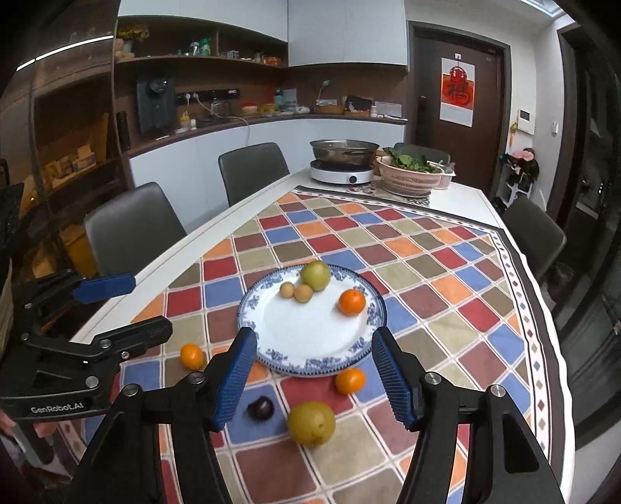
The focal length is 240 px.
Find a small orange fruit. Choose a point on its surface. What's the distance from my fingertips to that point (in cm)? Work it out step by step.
Where the fingertips would meet: at (316, 332), depth ≈ 12.9 cm
Small orange fruit: at (352, 301), depth ≈ 33.7 cm
Forward = object depth - fingertip depth = 33.7 - 12.9 = 20.8 cm
Right of the fingertips ≈ 5.4 cm
Down from the fingertips ≈ 1.3 cm
Distance = √(forward² + right² + down²) = √(20.8² + 5.4² + 1.3²) = 21.5 cm
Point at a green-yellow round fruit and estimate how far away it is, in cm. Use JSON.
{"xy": [311, 422], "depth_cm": 18.8}
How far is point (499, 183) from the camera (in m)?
1.619
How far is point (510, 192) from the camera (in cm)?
148.1
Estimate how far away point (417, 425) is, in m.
0.064
